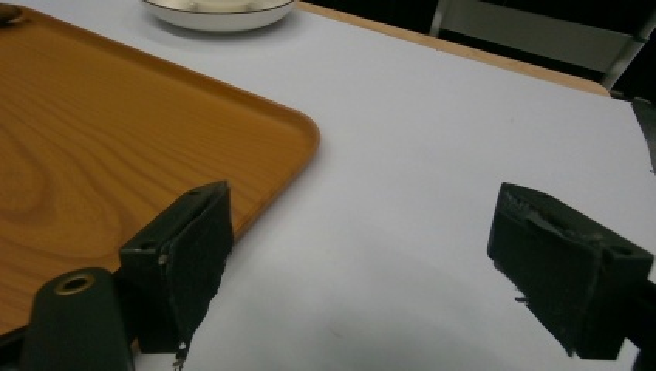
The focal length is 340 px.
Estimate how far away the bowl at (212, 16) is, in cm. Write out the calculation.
Physical span ~ 12.8 cm
Edges: (157, 16), (283, 16)
Apparent span = 283 - 157 = 126 px
Depth = focal length * physical span / apparent span = 340 * 12.8 / 126 = 34.5 cm
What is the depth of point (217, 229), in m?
0.083
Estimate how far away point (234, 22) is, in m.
0.332
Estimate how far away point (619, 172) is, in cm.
25.5
